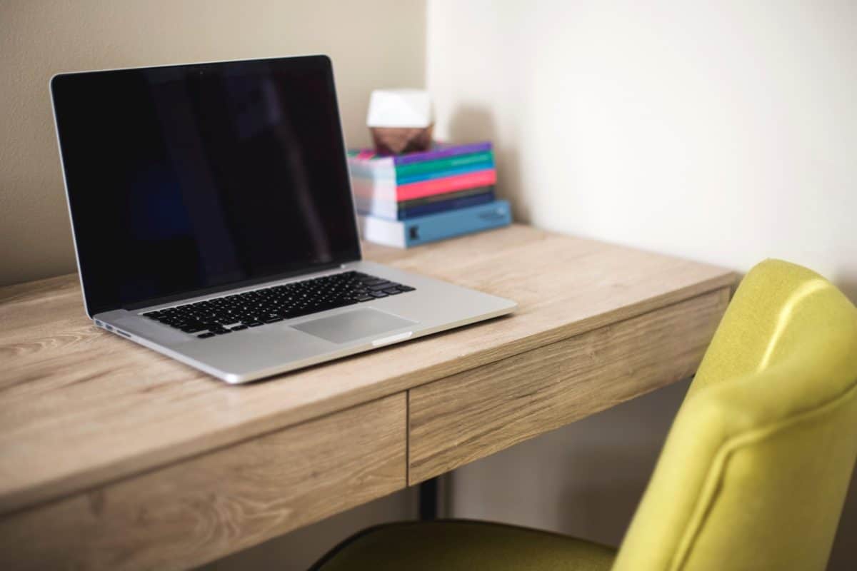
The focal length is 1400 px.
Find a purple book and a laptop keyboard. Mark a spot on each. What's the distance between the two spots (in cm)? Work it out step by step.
Purple book: at (428, 153), depth ~ 166.5 cm
Laptop keyboard: at (277, 302), depth ~ 140.0 cm
Difference in the image plane ~ 23.0 cm
Depth difference = 166.5 - 140.0 = 26.5 cm
Straight-line distance = sqrt(difference in the image plane**2 + depth difference**2) = sqrt(23.0**2 + 26.5**2) = 35.1 cm
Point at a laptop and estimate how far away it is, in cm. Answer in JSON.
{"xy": [232, 220], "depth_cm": 145.3}
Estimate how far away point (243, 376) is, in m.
1.214
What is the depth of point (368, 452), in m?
1.242
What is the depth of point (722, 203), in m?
1.581
